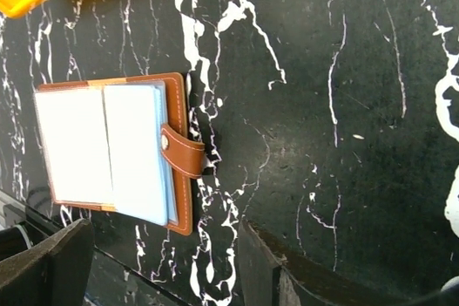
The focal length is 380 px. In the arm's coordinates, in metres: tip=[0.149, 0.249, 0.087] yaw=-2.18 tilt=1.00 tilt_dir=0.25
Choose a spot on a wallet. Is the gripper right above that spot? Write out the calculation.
Wallet: at (124, 158)
Spot straight below the gripper: (276, 189)
Gap right in the picture ≈ -0.120 m
Gap up in the picture ≈ -0.002 m
Picture right, in the arm's axes = (cos(yaw), sin(yaw)) = (cos(-2.18), sin(-2.18)) = (-0.572, -0.820)
Picture up, in the arm's axes = (-sin(yaw), cos(yaw)) = (0.820, -0.572)
Move = gap right * picture right + gap up * picture up = -0.120 * (-0.572, -0.820) + (-0.002) * (0.820, -0.572) = (0.067, 0.100) m
New position = tip + move = (0.149, 0.249) + (0.067, 0.100) = (0.216, 0.349) m
Distance to move = sqrt(0.067^2 + 0.100^2) = 0.120 m
Lined up (within 0.02 m)? 0.120 >= 0.02, so no
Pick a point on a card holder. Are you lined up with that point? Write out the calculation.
Card holder: at (183, 151)
Spot straight below the gripper: (276, 189)
Gap right in the picture ≈ -0.054 m
Gap up in the picture ≈ 0.013 m
Picture right, in the arm's axes = (cos(yaw), sin(yaw)) = (cos(-2.18), sin(-2.18)) = (-0.572, -0.820)
Picture up, in the arm's axes = (-sin(yaw), cos(yaw)) = (0.820, -0.572)
Move = gap right * picture right + gap up * picture up = -0.054 * (-0.572, -0.820) + 0.013 * (0.820, -0.572) = (0.042, 0.037) m
New position = tip + move = (0.149, 0.249) + (0.042, 0.037) = (0.191, 0.286) m
Distance to move = sqrt(0.042^2 + 0.037^2) = 0.056 m
Lined up (within 0.02 m)? 0.056 >= 0.02, so no
